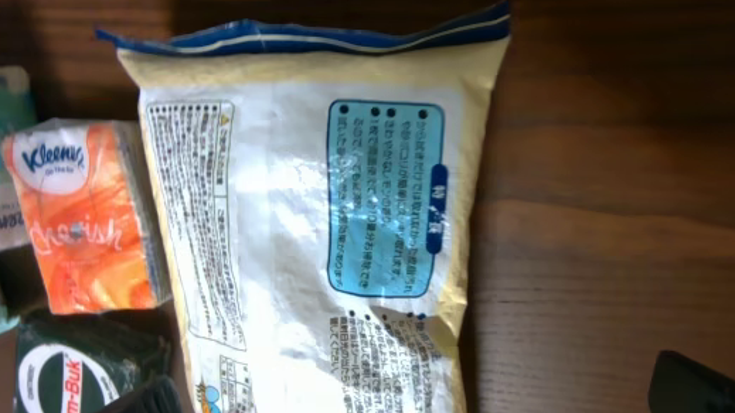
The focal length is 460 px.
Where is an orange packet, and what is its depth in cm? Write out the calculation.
Position in the image: (74, 160)
Edges: (66, 120), (103, 310)
Size in pixels = sqrt((103 - 66)^2 + (310 - 120)^2) = 194 px
Real size: about 7.5 cm
Distance = focal length * real size / size in pixels = 460 * 7.5 / 194 = 17.8 cm
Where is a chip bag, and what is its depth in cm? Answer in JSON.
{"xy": [313, 125], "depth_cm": 13.3}
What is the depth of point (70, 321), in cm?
20.2
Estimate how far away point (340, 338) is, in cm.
14.4
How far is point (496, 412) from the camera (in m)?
0.187
